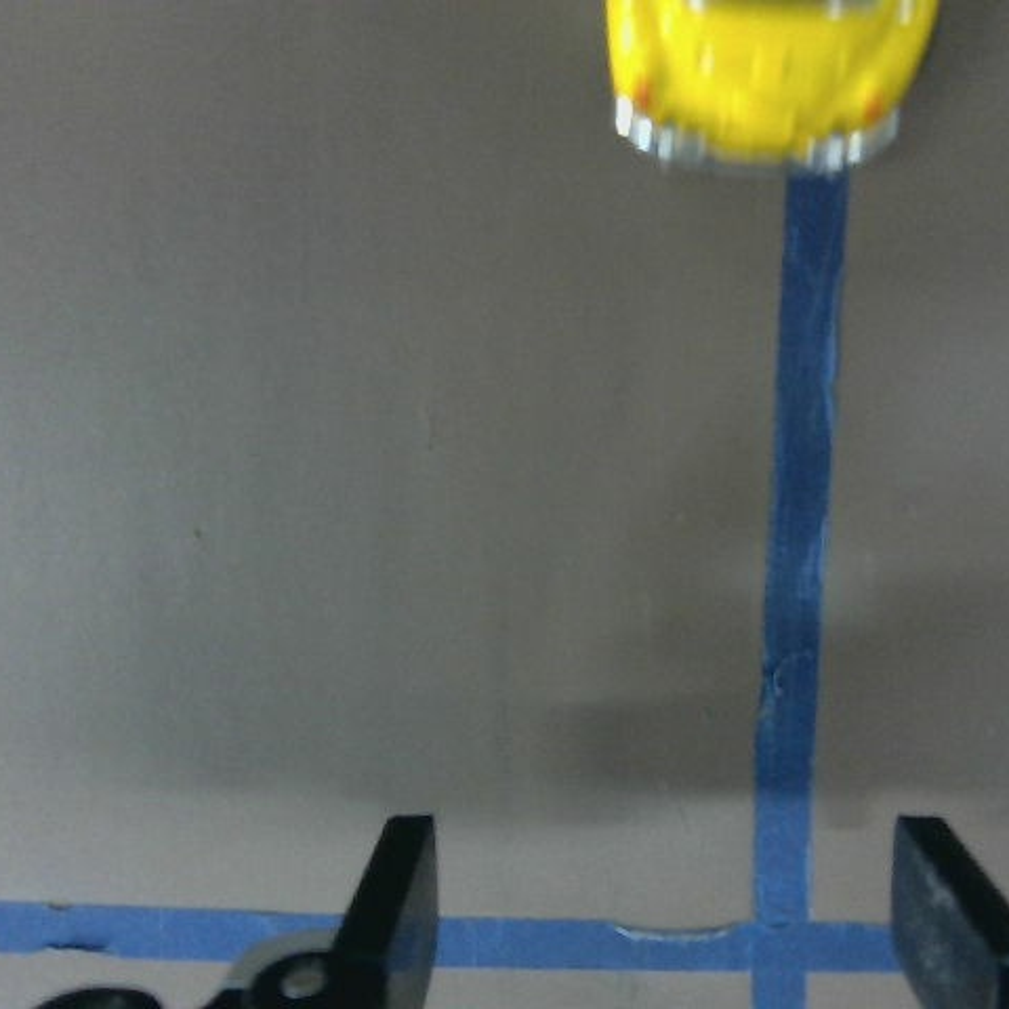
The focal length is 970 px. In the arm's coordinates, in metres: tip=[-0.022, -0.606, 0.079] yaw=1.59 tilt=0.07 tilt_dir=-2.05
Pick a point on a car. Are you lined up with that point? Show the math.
Car: pixel (793, 85)
Going straight down, the gripper lands at: (660, 807)
Gap right in the picture ≈ 0.021 m
Gap up in the picture ≈ 0.119 m
Picture right, in the arm's axes = (cos(yaw), sin(yaw)) = (cos(1.59), sin(1.59)) = (-0.019, 1.000)
Picture up, in the arm's axes = (-sin(yaw), cos(yaw)) = (-1.000, -0.019)
Move = gap right × picture right + gap up × picture up = 0.021 × (-0.019, 1.000) + 0.119 × (-1.000, -0.019) = (-0.119, 0.019) m
New position = tip + move = (-0.022, -0.606) + (-0.119, 0.019) = (-0.141, -0.587) m
Distance to move = √((-0.119)² + 0.019²) = 0.121 m
Lined up (within 0.02 m)? 0.121 ≥ 0.02, so no
